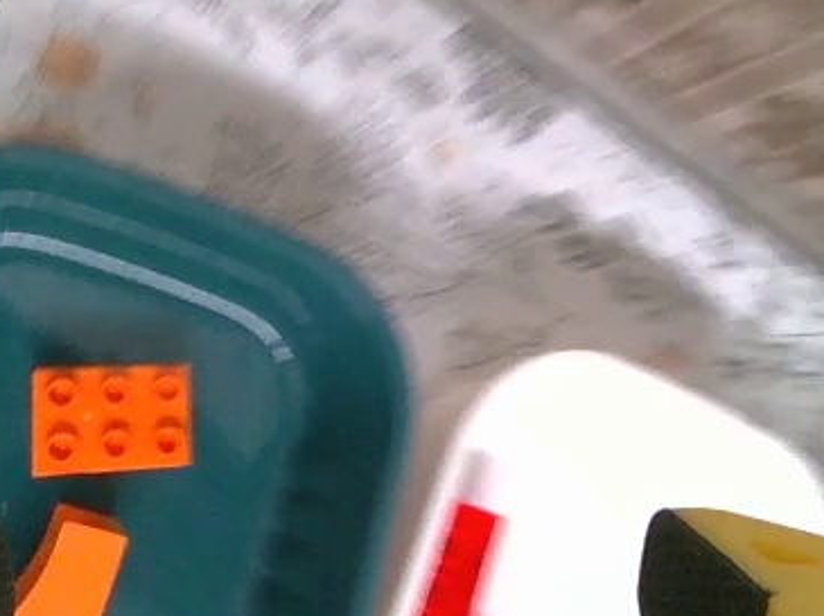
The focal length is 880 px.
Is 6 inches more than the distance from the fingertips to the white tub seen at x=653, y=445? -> no
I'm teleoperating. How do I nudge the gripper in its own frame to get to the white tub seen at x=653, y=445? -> right 5.1 inches, down 5.9 inches, forward 7.8 inches
